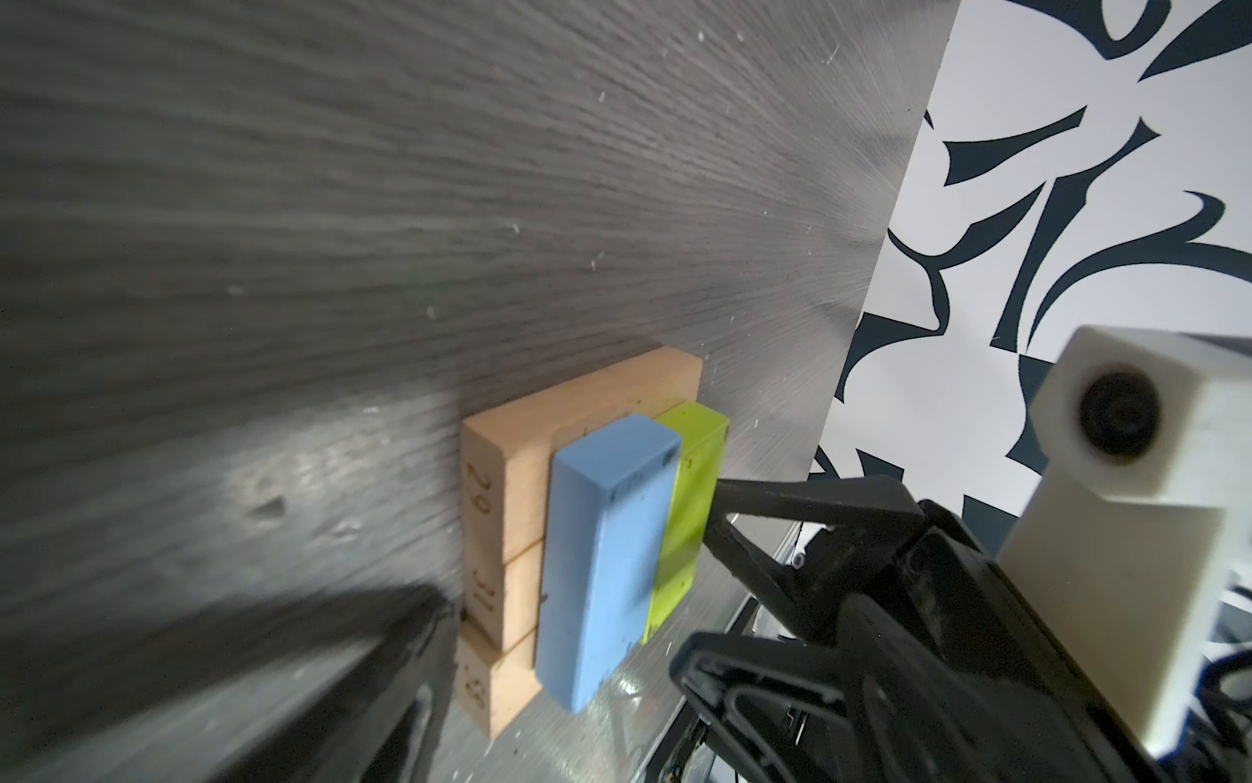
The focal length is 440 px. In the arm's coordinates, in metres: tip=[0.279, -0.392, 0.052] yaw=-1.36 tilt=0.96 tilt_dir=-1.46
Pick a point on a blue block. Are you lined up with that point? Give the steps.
Blue block: at (610, 491)
Where the gripper would land if it went straight down: (605, 602)
Error right in the image: about 0.003 m
Error up in the image: about 0.030 m
Image right, in the arm's axes = (cos(yaw), sin(yaw)) = (cos(-1.36), sin(-1.36)) = (0.209, -0.978)
Image up, in the arm's axes = (-sin(yaw), cos(yaw)) = (0.978, 0.209)
Move = error right * image right + error up * image up = 0.003 * (0.209, -0.978) + 0.030 * (0.978, 0.209) = (0.030, 0.003) m
Target = tip + move = (0.279, -0.392) + (0.030, 0.003) = (0.309, -0.389) m
Distance to move = sqrt(0.030^2 + 0.003^2) = 0.030 m
Lined up (within 0.02 m)? 0.030 >= 0.02, so no
